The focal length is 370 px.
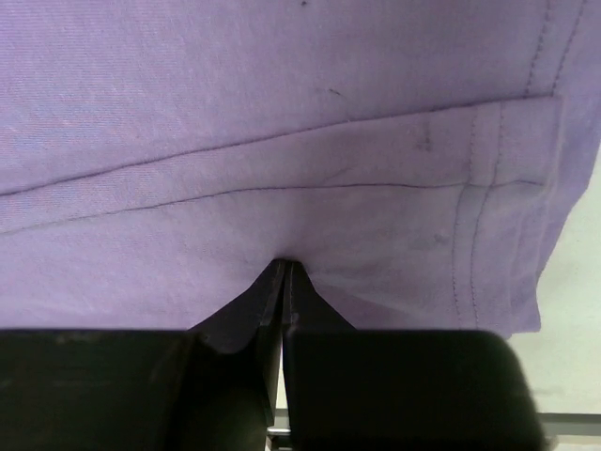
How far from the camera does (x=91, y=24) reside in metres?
0.091

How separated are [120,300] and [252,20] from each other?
0.451 ft

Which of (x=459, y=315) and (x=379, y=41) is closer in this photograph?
(x=379, y=41)

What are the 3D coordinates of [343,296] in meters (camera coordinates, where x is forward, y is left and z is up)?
(0.159, -0.018, -0.028)

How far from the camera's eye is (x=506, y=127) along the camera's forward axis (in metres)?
0.103

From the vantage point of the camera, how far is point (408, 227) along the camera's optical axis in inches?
5.21

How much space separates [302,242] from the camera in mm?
141

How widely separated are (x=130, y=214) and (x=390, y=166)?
0.094 m

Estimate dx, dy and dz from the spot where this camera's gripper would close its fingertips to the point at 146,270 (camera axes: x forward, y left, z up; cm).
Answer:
(0.6, 5.9, 0.0)

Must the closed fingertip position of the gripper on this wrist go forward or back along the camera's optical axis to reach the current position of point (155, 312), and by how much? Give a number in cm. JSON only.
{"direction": "forward", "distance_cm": 2.8}

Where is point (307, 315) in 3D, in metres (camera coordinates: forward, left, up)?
(0.091, -0.002, -0.021)

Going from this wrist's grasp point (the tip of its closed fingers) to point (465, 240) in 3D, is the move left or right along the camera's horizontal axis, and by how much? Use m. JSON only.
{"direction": "right", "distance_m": 0.066}

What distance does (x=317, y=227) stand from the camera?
0.135 m

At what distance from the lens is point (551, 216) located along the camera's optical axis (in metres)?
0.123

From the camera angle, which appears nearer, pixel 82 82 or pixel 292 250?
pixel 82 82

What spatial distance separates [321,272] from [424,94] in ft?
0.257

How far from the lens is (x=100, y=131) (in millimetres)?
110

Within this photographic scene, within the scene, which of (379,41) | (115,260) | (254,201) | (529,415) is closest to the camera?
(529,415)

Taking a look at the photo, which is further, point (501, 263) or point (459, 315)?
point (459, 315)

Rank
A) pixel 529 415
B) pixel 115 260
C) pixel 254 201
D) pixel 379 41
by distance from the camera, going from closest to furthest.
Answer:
pixel 529 415 → pixel 379 41 → pixel 254 201 → pixel 115 260

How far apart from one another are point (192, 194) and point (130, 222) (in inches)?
1.20

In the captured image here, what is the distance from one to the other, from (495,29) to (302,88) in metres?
0.049

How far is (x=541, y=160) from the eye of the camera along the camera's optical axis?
0.108m

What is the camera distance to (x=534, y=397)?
0.209 m

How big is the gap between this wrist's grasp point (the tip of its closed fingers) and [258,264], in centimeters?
1.1

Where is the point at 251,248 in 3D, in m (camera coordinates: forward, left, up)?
(0.144, 0.019, -0.007)
